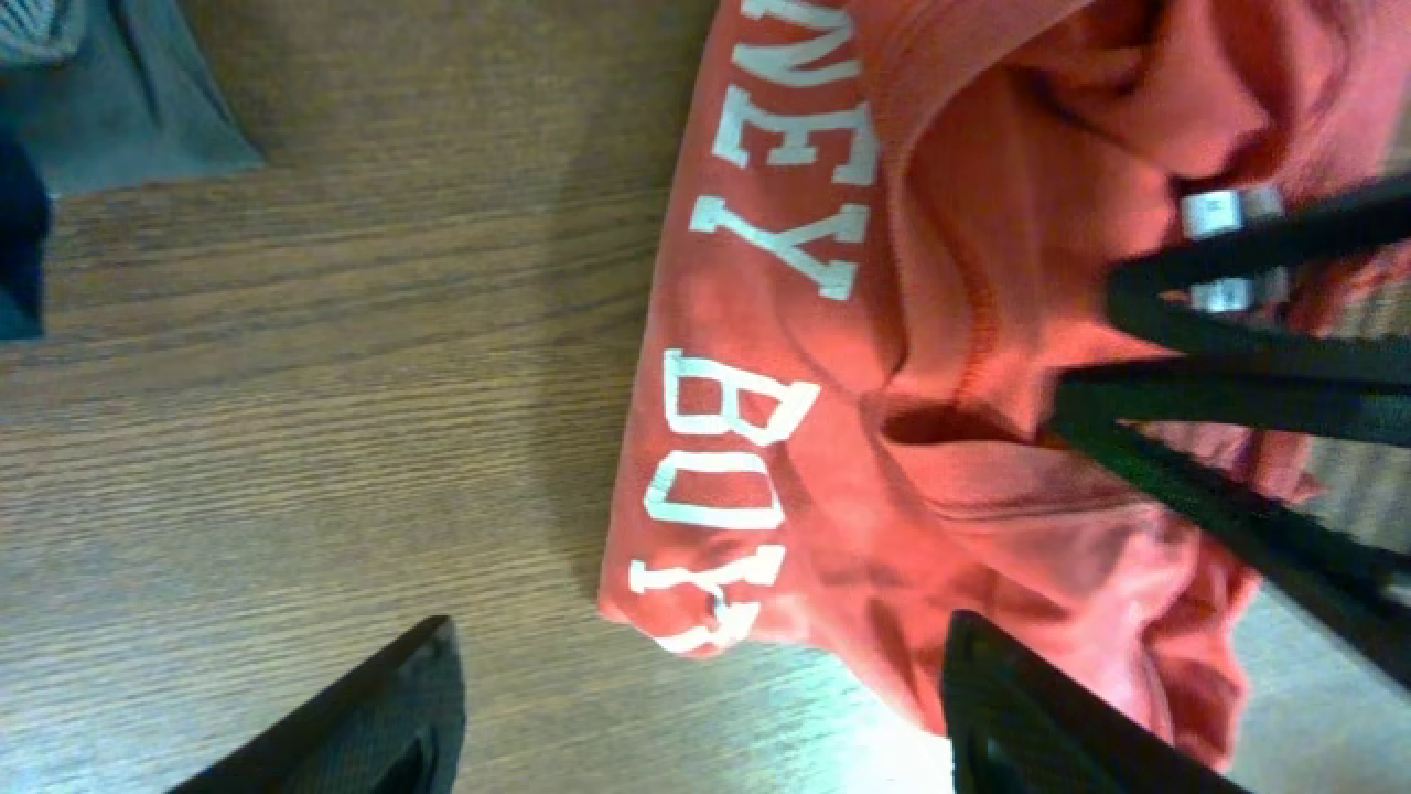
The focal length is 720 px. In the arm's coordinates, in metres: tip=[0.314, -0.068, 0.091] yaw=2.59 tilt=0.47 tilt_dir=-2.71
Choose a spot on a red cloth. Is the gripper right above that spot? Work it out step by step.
Red cloth: pixel (849, 499)
Where the gripper would land: (608, 507)
Gap right in the picture ≈ 0.057 m
Gap up in the picture ≈ 0.002 m
Picture right, in the arm's axes = (cos(yaw), sin(yaw)) = (cos(2.59), sin(2.59)) = (-0.852, 0.524)
Picture up, in the arm's axes = (-sin(yaw), cos(yaw)) = (-0.524, -0.852)
Move = gap right * picture right + gap up * picture up = 0.057 * (-0.852, 0.524) + 0.002 * (-0.524, -0.852) = (-0.050, 0.028) m
Goal = tip + move = (0.314, -0.068) + (-0.050, 0.028) = (0.264, -0.040) m
Distance to move = sqrt((-0.050)^2 + 0.028^2) = 0.057 m
Lined up (within 0.02 m)? 0.057 >= 0.02, so no
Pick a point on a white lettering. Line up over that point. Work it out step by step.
White lettering: pixel (684, 462)
Where the gripper would land: (608, 507)
Gap right in the picture ≈ 0.015 m
Gap up in the picture ≈ 0.014 m
Picture right, in the arm's axes = (cos(yaw), sin(yaw)) = (cos(2.59), sin(2.59)) = (-0.852, 0.524)
Picture up, in the arm's axes = (-sin(yaw), cos(yaw)) = (-0.524, -0.852)
Move = gap right * picture right + gap up * picture up = 0.015 * (-0.852, 0.524) + 0.014 * (-0.524, -0.852) = (-0.020, -0.004) m
Goal = tip + move = (0.314, -0.068) + (-0.020, -0.004) = (0.294, -0.072) m
Distance to move = sqrt((-0.020)^2 + (-0.004)^2) = 0.02040 m
Already lined up (within 0.02 m)? 0.02040 >= 0.02, so no
